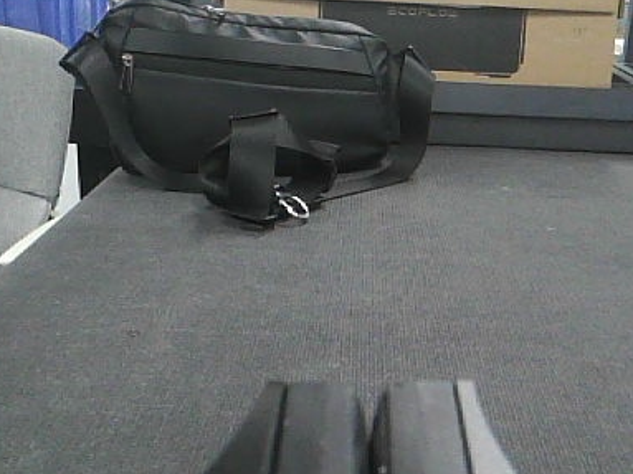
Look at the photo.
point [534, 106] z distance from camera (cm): 89.2
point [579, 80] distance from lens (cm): 90.3
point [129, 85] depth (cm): 76.8
